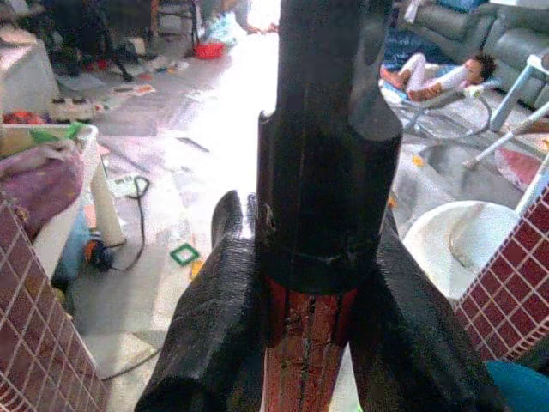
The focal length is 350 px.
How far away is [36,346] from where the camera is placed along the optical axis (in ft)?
1.60

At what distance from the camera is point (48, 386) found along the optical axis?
518 millimetres

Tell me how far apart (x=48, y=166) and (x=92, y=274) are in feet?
1.50

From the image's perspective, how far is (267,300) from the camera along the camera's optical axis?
69mm

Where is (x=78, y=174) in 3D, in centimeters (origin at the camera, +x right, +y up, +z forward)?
(-38.9, 6.1, 68.2)

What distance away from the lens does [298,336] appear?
0.241 feet

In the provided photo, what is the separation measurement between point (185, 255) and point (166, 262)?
0.06 m

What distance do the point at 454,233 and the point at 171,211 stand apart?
38.25 inches

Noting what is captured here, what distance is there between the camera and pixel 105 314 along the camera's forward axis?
3.044 feet

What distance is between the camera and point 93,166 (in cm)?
86.8

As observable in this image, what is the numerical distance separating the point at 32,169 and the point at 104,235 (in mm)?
405

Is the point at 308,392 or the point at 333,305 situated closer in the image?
the point at 333,305

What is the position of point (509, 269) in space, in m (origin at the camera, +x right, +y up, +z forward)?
(0.484, -0.132, 0.727)

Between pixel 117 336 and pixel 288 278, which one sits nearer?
pixel 288 278

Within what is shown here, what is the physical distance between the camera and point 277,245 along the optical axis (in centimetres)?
6.1

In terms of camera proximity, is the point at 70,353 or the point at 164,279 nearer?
the point at 70,353

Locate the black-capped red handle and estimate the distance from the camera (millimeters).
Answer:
[307,360], 80 millimeters

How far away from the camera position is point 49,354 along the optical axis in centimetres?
52.5
